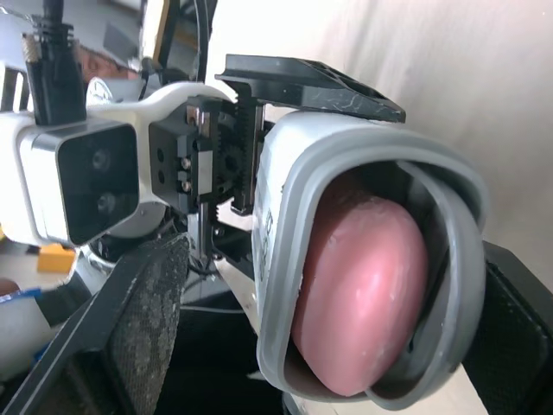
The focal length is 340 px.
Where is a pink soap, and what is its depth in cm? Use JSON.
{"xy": [363, 290], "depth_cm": 6.0}
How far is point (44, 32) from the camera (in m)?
0.117
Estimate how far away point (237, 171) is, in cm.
15.4
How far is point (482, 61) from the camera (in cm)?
15.3
